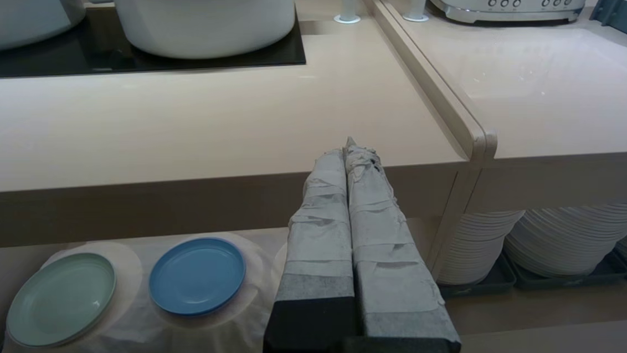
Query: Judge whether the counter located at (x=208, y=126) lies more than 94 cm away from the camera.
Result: nope
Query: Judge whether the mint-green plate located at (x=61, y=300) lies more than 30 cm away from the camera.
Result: yep
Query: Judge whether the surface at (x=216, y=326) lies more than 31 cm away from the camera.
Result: yep
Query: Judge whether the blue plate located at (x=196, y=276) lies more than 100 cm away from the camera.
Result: nope
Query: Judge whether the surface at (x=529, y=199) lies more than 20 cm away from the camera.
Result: yep
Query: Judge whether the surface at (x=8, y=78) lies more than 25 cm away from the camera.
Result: yep
